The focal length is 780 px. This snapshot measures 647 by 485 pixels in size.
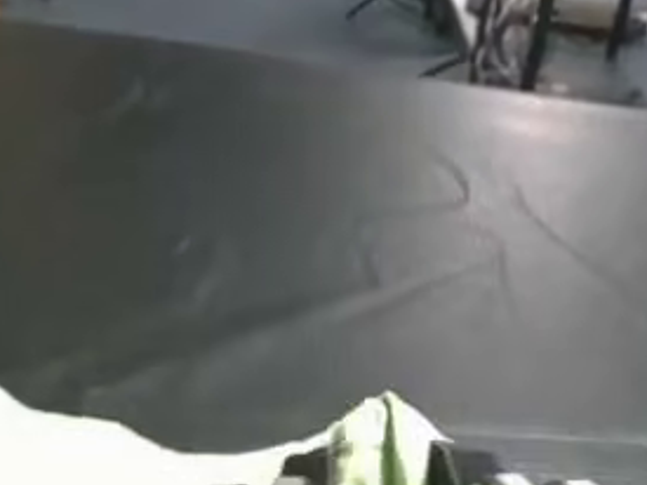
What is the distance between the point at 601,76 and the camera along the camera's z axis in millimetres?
2922

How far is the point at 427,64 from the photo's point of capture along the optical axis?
9.496 ft

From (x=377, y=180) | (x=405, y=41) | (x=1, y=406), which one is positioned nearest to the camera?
(x=1, y=406)

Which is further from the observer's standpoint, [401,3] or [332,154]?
[401,3]

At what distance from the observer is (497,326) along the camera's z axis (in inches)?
11.79

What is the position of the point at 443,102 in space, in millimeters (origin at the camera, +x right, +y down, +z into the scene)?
(74, -85, 478)

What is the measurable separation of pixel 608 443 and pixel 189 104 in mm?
300

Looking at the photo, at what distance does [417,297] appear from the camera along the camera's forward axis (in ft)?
1.025

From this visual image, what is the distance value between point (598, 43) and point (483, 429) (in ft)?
10.900

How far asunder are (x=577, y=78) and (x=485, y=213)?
2.710 metres

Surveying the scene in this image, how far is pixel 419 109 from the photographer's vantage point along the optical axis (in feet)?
1.527

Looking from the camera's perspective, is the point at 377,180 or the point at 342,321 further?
the point at 377,180

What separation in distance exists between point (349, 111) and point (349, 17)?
117.14 inches

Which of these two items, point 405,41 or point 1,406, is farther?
point 405,41

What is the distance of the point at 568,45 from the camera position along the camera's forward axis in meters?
3.181

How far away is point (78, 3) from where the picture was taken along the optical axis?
3.179 m

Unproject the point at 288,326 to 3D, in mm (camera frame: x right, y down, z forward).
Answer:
(-13, 32, 292)

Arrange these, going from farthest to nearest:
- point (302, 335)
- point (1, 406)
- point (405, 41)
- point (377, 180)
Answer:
point (405, 41) → point (377, 180) → point (302, 335) → point (1, 406)

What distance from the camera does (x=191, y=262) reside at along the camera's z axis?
32.3cm

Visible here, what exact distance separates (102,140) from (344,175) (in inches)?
5.00

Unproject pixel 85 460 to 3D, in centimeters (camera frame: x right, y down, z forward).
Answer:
(-7.1, 6.5, 23.0)

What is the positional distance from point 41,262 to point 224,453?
0.417 ft

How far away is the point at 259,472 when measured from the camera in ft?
0.793
